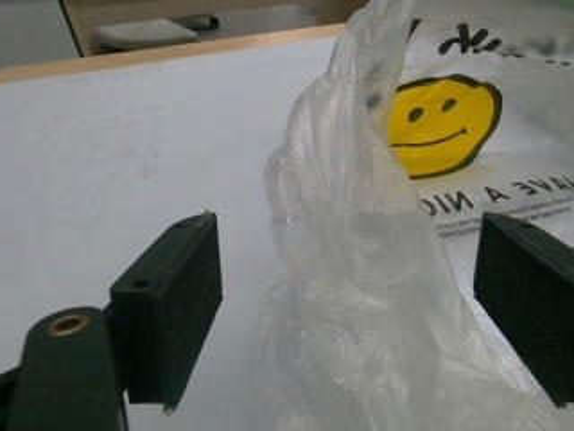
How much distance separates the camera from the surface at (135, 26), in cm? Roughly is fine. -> 174
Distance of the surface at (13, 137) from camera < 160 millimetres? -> no
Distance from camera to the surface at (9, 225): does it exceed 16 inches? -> no
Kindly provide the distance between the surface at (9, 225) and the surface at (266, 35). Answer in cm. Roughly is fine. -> 36
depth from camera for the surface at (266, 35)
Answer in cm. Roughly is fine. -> 48
